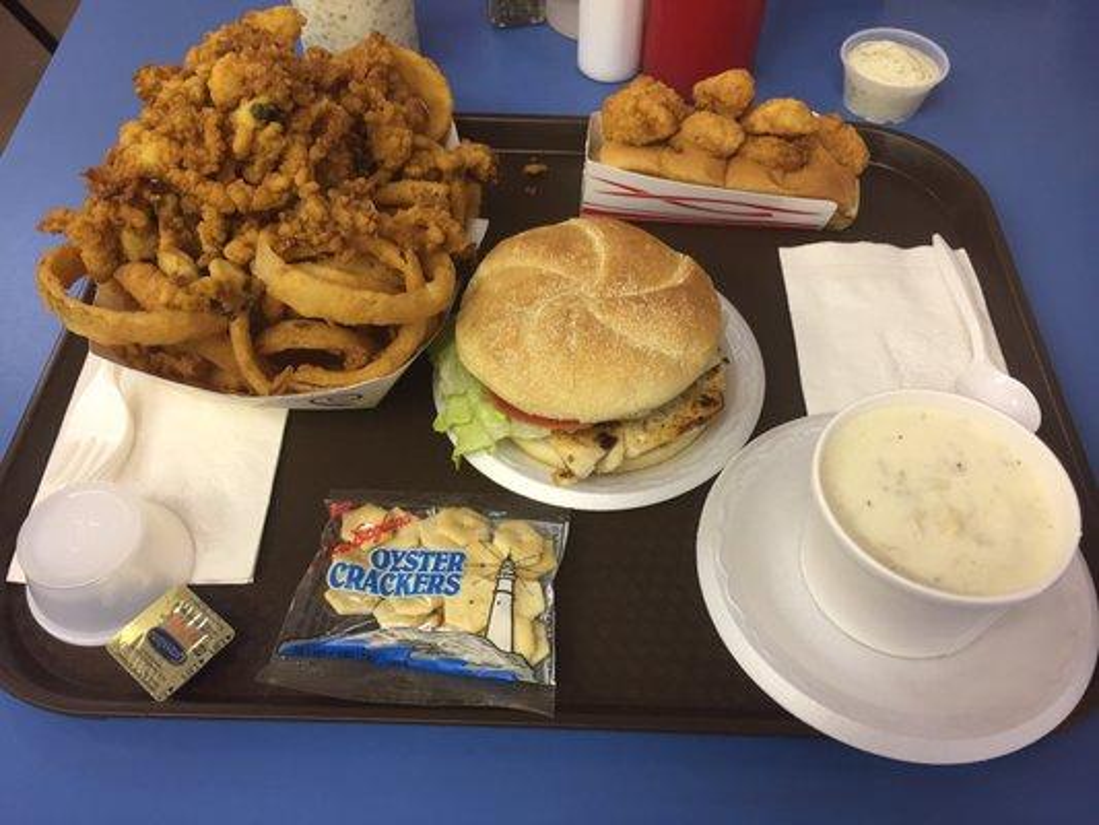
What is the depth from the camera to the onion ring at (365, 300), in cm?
33.2
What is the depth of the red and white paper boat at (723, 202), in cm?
44.7
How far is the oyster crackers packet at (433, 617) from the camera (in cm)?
32.1
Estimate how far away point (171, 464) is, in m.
0.367
